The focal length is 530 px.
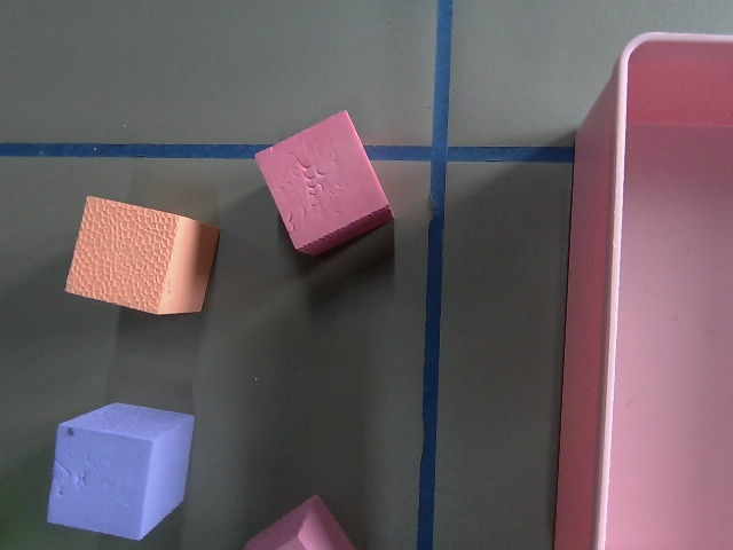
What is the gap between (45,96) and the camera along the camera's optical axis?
38.6 centimetres

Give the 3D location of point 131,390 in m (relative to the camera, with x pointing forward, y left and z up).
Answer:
(0.373, 0.167, -0.082)

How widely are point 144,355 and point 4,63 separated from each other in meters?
0.242

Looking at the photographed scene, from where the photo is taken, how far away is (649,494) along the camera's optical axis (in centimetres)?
33.4

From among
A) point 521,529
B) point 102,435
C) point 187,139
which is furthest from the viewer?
point 187,139

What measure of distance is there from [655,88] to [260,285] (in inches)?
10.59

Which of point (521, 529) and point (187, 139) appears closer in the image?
point (521, 529)

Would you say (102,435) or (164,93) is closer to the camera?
(102,435)

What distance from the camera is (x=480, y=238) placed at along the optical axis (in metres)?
0.351

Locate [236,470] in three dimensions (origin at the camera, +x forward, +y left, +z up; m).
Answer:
(0.364, 0.090, -0.136)

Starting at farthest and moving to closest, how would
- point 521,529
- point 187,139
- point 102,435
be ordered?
point 187,139
point 521,529
point 102,435

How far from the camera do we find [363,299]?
358 millimetres

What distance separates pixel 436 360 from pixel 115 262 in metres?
0.209

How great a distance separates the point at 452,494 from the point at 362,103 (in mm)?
268

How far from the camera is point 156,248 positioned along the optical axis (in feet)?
1.021

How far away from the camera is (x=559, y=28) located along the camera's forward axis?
13.78 inches

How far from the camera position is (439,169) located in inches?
13.99

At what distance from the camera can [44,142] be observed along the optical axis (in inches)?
15.17

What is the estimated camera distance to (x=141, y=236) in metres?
0.312

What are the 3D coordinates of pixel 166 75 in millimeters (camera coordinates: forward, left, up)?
(377, 143, 141)

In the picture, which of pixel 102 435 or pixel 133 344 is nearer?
pixel 102 435

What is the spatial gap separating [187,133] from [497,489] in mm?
322

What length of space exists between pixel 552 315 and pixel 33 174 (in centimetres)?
38.0
